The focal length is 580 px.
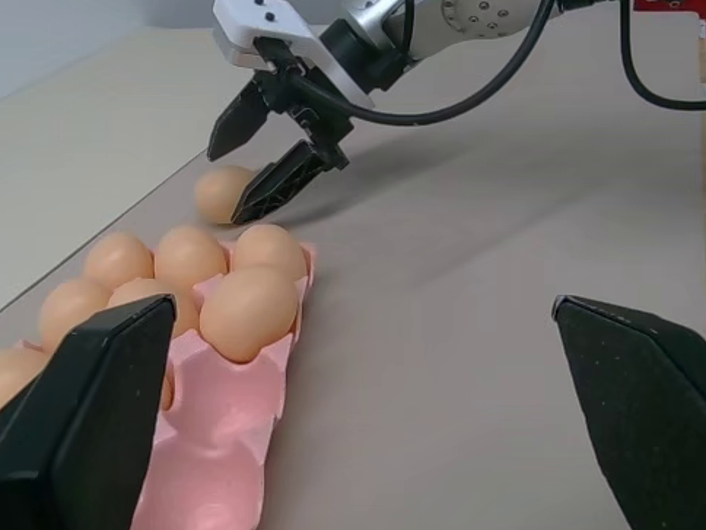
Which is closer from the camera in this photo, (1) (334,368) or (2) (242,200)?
(1) (334,368)

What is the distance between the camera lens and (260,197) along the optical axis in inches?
14.71

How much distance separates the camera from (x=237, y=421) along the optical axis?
9.55 inches

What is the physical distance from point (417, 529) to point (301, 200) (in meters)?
0.251

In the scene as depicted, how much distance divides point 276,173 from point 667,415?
31.4cm

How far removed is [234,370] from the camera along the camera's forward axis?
0.828 ft

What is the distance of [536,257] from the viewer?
326 millimetres

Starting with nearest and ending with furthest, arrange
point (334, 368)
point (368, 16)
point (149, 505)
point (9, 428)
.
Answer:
point (9, 428) < point (149, 505) < point (334, 368) < point (368, 16)

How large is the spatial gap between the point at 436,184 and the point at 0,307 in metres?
0.295

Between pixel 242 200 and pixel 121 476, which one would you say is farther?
pixel 242 200

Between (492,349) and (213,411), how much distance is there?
131 mm

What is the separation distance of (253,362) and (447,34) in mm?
222

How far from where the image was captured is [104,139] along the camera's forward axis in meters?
0.543

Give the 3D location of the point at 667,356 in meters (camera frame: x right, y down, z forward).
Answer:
(0.040, 0.012, 0.076)

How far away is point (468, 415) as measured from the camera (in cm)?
24.6

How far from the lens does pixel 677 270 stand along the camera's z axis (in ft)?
0.997

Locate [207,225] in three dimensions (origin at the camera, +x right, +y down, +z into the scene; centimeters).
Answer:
(-10.0, -2.7, 39.3)

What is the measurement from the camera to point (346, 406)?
0.848 ft

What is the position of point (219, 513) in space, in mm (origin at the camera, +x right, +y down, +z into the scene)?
(-51, 95, 212)

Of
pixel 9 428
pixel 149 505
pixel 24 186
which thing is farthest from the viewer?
pixel 24 186

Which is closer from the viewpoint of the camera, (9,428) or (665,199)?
(9,428)

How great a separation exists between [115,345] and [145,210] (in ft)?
1.210

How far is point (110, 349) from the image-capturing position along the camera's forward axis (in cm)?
7.3
